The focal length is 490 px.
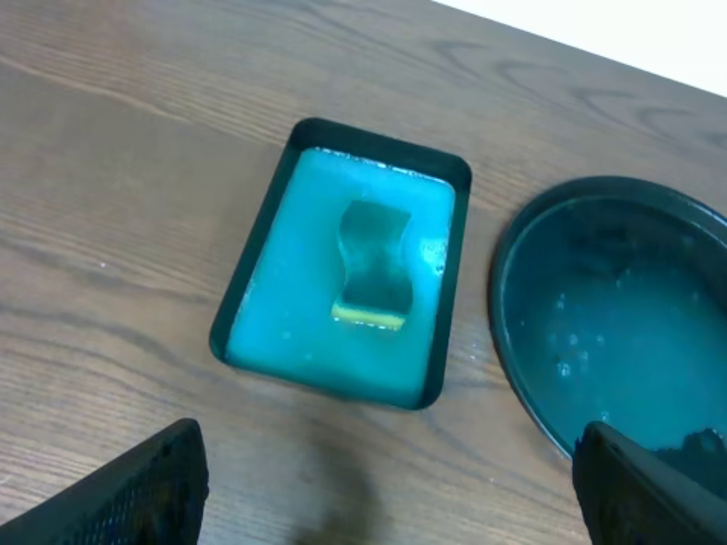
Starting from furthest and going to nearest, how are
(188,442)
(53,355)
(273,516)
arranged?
1. (53,355)
2. (273,516)
3. (188,442)

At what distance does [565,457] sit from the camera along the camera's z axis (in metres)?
0.412

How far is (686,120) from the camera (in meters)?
0.648

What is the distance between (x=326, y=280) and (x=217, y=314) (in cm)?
10.0

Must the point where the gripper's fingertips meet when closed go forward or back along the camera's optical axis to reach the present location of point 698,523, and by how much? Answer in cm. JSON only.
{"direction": "back", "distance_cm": 3.8}

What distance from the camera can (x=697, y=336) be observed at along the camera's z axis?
48.1 cm

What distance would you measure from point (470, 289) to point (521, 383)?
0.102 m

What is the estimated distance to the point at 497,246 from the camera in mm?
509

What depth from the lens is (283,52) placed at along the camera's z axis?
0.606m

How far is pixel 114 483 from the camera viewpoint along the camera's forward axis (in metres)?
0.069

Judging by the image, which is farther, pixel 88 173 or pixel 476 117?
pixel 476 117

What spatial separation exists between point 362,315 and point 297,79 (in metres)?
0.320

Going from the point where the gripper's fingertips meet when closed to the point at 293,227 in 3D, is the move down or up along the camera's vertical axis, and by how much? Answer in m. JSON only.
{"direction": "up", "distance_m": 0.077}

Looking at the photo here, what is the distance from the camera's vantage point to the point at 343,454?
1.291 feet

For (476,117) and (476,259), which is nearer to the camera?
(476,259)

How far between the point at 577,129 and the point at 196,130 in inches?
18.03

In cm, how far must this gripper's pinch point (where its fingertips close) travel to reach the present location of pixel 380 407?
32.7

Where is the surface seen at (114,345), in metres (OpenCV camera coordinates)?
(-0.203, 0.060, 0.413)

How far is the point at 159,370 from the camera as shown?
40.9 cm

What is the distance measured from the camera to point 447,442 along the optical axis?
0.408 metres

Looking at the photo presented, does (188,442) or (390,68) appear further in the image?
(390,68)

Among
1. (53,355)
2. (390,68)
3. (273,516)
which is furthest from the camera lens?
(390,68)

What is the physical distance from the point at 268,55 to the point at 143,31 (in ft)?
0.483

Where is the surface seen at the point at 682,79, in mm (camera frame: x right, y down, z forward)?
(468, -283, 690)

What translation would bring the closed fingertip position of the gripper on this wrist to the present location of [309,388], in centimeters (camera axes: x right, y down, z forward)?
(-4.9, 6.3, 31.8)

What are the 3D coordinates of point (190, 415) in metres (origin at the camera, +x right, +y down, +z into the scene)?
(-0.136, 0.113, 0.395)

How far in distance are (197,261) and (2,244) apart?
16.4 centimetres
